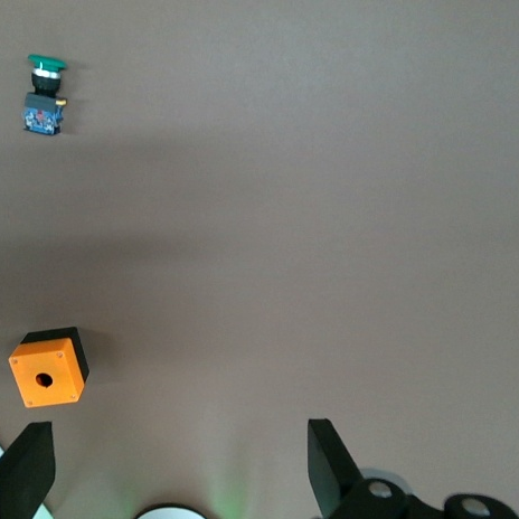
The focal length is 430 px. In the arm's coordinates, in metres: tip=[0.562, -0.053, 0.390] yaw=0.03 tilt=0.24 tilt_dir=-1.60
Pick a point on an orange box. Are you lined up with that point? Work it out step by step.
Orange box: pixel (48, 364)
Going straight down, the gripper lands at: (201, 207)
Gap right in the picture: about -0.195 m
Gap up in the picture: about -0.183 m
Picture right, in the arm's axes = (cos(yaw), sin(yaw)) = (cos(0.03), sin(0.03)) = (1.000, 0.030)
Picture up, in the arm's axes = (-sin(yaw), cos(yaw)) = (-0.030, 1.000)
Move = gap right * picture right + gap up * picture up = -0.195 * (1.000, 0.030) + (-0.183) * (-0.030, 1.000) = (-0.190, -0.189) m
Goal = tip + move = (0.562, -0.053) + (-0.190, -0.189) = (0.372, -0.242) m
Distance to move = sqrt((-0.190)^2 + (-0.189)^2) = 0.268 m
Lined up (within 0.02 m)? 0.268 >= 0.02, so no
